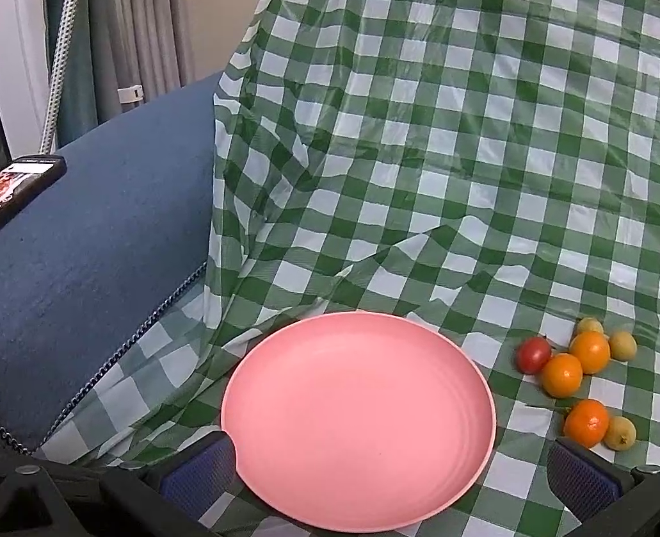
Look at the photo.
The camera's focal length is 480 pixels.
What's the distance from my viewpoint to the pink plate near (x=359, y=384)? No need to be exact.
~372 mm
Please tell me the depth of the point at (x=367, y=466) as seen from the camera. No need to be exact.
~313 mm
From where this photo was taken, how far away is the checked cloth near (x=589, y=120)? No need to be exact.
~502 mm
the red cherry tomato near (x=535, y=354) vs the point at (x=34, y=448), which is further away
the red cherry tomato near (x=535, y=354)
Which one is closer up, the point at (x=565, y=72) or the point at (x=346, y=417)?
the point at (x=346, y=417)
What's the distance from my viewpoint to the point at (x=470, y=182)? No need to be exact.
~562 mm
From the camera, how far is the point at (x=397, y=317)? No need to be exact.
~402 mm
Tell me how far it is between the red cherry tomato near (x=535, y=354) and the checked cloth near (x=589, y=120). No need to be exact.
~318 mm
